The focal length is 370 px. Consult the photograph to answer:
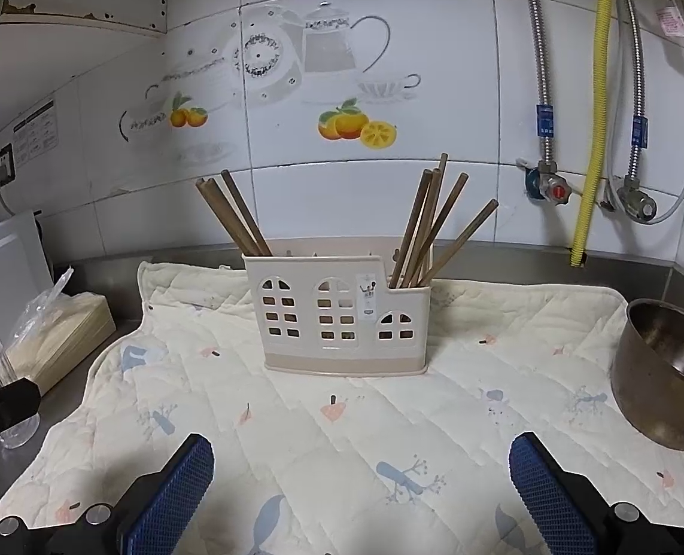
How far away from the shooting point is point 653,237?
406mm

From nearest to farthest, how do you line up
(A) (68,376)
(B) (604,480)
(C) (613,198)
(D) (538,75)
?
(B) (604,480) < (D) (538,75) < (C) (613,198) < (A) (68,376)

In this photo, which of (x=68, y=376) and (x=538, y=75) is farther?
(x=68, y=376)

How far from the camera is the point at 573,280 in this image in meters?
0.438

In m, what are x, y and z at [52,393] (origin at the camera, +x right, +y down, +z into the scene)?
(-0.434, 0.149, 0.403)

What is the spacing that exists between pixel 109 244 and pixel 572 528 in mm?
719

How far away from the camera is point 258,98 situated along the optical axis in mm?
449

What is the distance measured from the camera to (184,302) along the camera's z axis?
0.532m

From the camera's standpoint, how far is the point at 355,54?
0.407m

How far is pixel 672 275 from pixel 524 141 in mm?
308

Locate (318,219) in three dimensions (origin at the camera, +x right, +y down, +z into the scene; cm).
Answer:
(-3.2, -8.1, 50.3)

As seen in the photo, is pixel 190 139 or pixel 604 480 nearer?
pixel 604 480

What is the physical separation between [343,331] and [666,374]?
1.087ft

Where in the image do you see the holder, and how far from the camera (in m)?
(339, 316), 0.376 m

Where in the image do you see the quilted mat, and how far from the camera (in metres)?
(420, 436), 0.308 metres

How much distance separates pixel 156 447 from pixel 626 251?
25.75 inches

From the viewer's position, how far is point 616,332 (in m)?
0.408

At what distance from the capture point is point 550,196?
36.6 centimetres

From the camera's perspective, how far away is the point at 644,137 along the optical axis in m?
0.319
